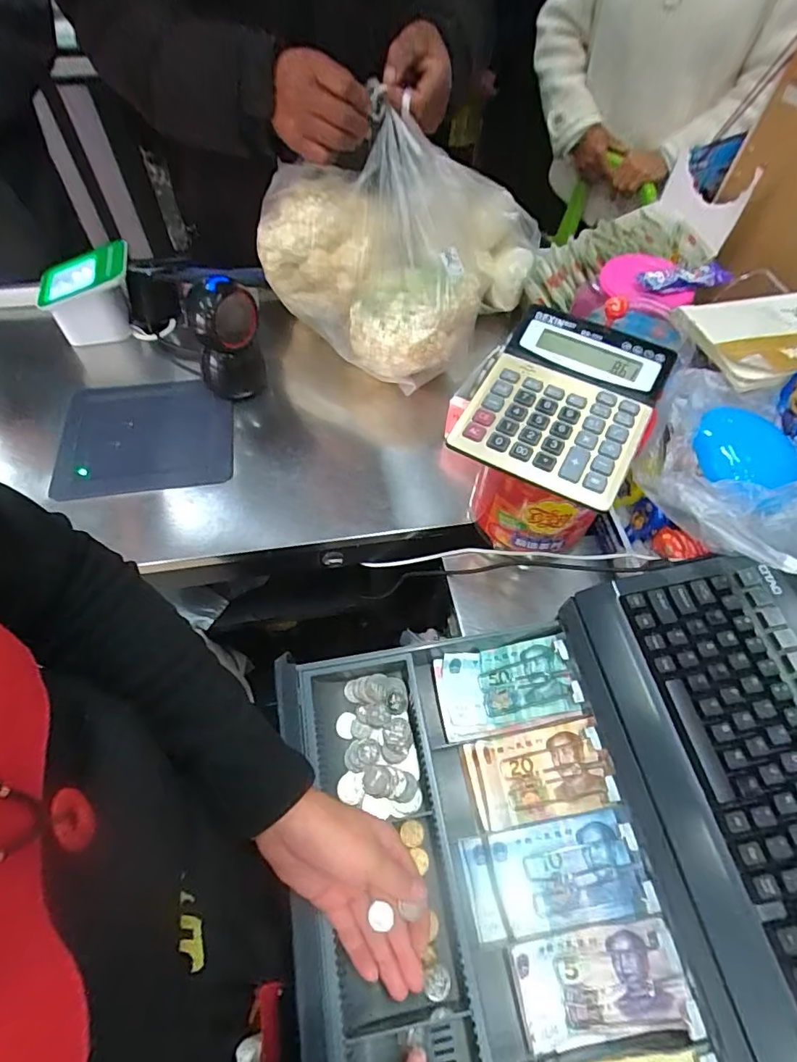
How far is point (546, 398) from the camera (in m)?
0.436
